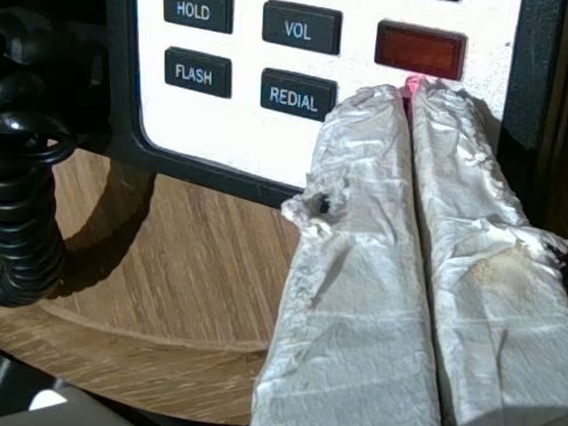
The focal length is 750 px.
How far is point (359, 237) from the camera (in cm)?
9.2
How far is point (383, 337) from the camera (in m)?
0.079
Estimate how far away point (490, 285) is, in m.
0.085
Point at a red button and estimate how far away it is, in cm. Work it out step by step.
Pixel: (421, 48)
Endpoints: (377, 42), (463, 58)
Apparent span = √((463 − 377)² + (58 − 42)²) = 87 px
Actual span ≈ 1.5 cm
Distance = focal length × actual span / apparent span = 750 × 1.5 / 87 = 12.9 cm
